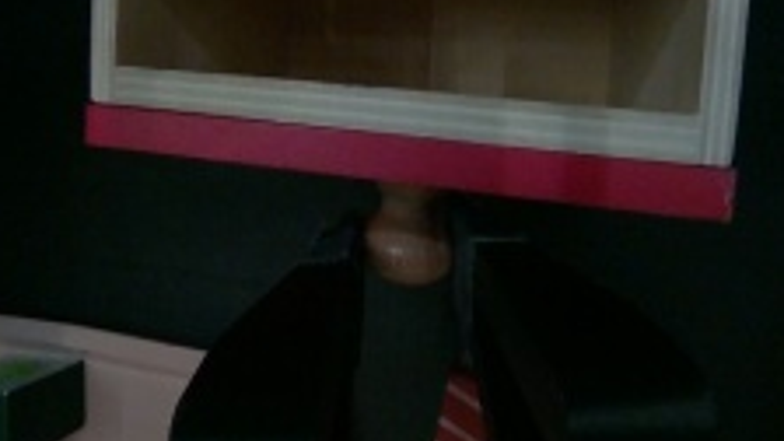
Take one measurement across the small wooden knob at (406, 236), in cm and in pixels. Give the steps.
True size ≈ 1.9 cm
Opposite edges: (365, 236), (446, 236)
Size in pixels = 446 - 365 = 81 px
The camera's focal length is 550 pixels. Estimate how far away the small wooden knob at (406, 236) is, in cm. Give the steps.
Depth = focal length * true size / size in pixels = 550 * 1.9 / 81 = 12.9 cm
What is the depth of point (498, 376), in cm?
11.6
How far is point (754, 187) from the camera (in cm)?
17.2
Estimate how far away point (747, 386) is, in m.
0.175
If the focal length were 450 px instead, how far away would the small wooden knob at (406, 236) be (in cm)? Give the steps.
Depth = focal length * true size / size in pixels = 450 * 1.9 / 81 = 10.6 cm
